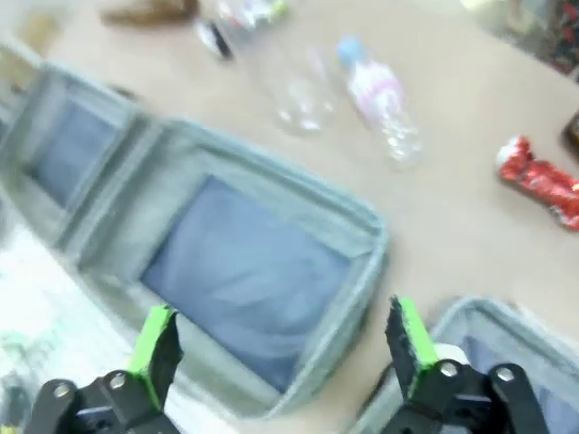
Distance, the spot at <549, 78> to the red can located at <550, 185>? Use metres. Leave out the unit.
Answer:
0.174
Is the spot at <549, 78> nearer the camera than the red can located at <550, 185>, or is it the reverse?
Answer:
red can located at <550, 185>
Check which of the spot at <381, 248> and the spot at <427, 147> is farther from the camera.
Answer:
spot at <427, 147>
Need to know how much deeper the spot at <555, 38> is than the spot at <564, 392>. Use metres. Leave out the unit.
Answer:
0.523
